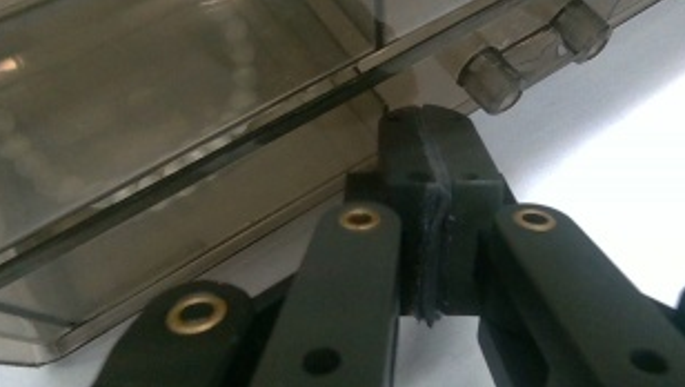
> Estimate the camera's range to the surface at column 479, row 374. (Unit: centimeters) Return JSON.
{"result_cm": 9.3}
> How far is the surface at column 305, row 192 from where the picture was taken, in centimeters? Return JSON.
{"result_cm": 9.9}
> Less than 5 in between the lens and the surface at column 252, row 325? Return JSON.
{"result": true}
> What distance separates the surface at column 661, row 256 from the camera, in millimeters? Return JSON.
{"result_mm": 100}
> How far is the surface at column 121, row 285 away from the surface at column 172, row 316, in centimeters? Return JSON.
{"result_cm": 3.2}
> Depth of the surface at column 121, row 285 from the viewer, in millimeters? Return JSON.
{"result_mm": 91}
